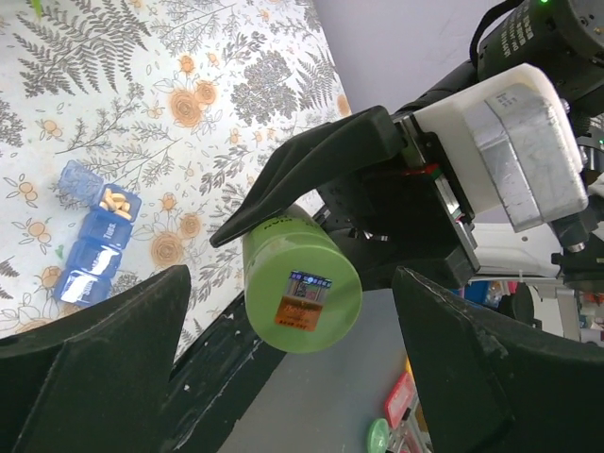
### What depth does the camera see the surface at (235, 176) at? Use centimeters. Return JSON.
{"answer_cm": 49.8}

### How far is the surface at (217, 380) from me, looking through this camera? Use centimeters. Return JSON.
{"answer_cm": 45.8}

### Which one is less deep in the scene, the surface at (89, 66) or the surface at (542, 191)? Return JSON.
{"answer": "surface at (542, 191)"}

### How far is the surface at (471, 200) from where the picture was taken? Use centimeters. Return JSON.
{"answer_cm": 17.5}

### Where along the depth axis is the surface at (442, 393), counting from the camera? Use centimeters. Return JSON.
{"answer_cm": 9.9}

### How far from the camera would you say the surface at (473, 76) is? Use centimeters. Return JSON.
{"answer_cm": 22.2}

